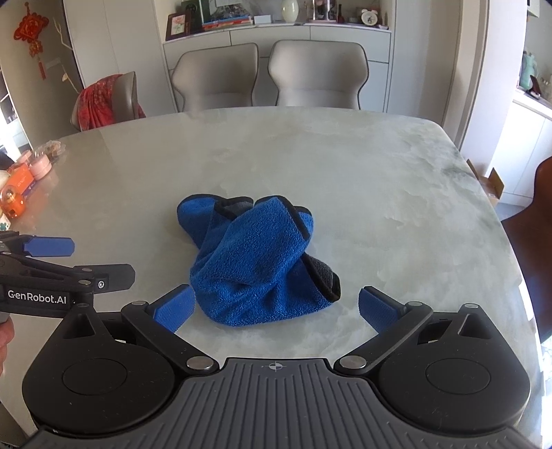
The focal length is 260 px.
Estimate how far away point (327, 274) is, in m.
0.29
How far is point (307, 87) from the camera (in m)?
1.11
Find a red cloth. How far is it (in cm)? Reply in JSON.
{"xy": [98, 102], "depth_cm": 97.2}
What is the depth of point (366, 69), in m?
0.97
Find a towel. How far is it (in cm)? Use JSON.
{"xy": [255, 263], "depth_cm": 25.2}
